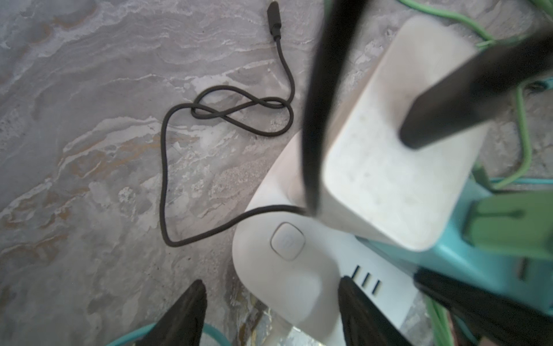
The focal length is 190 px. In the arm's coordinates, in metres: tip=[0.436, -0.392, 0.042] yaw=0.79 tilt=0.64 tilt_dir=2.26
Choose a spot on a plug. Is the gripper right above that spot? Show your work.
Plug: at (273, 12)
Going straight down, the gripper lands at: (270, 289)
Offset right in the image ≈ 0.004 m
Offset up in the image ≈ 0.167 m
Image right, in the arm's axes = (cos(yaw), sin(yaw)) = (cos(0.79), sin(0.79)) = (0.704, 0.710)
Image up, in the arm's axes = (-sin(yaw), cos(yaw)) = (-0.710, 0.704)
Move = offset right × image right + offset up × image up = 0.004 × (0.704, 0.710) + 0.167 × (-0.710, 0.704) = (-0.116, 0.120) m
Goal = tip + move = (0.436, -0.392) + (-0.116, 0.120) = (0.320, -0.272) m
Length of the move = √((-0.116)² + 0.120²) = 0.167 m
Lined up (within 0.02 m)? 0.167 ≥ 0.02, so no
